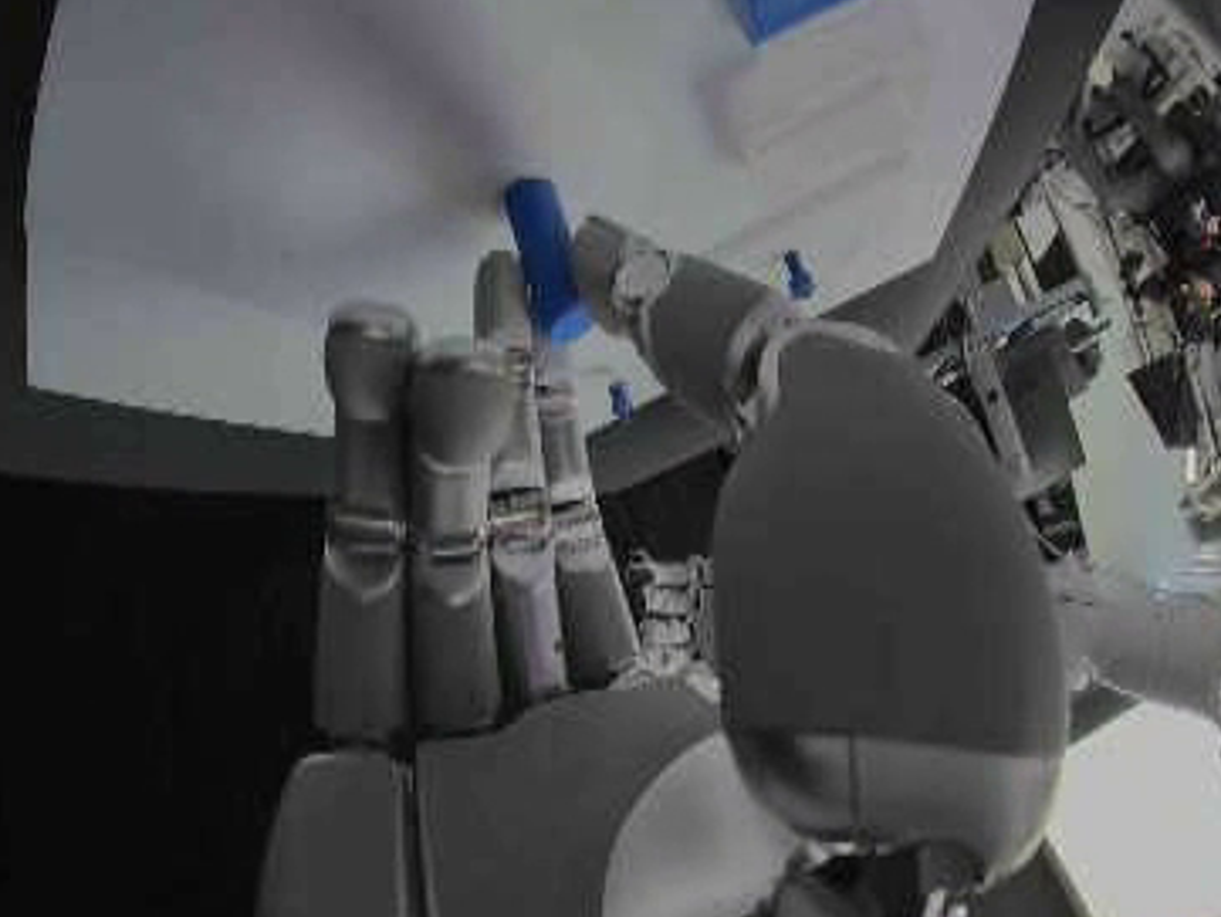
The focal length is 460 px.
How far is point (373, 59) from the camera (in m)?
0.08
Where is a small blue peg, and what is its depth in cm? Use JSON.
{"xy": [539, 255], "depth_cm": 11.8}
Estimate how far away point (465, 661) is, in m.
0.08
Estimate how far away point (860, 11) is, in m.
0.11
